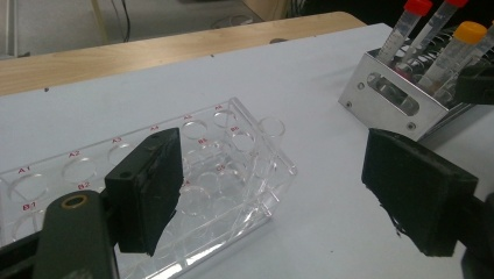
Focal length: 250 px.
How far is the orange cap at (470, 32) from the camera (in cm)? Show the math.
True span ≈ 1.9 cm
Edges: (465, 42), (475, 23)
Apparent span = sqrt((475 - 465)^2 + (42 - 23)^2) = 21 px
Distance = focal length * true span / apparent span = 250 * 1.9 / 21 = 22.6 cm
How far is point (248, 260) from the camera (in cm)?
19.2
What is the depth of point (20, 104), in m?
0.25
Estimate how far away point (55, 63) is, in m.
0.33
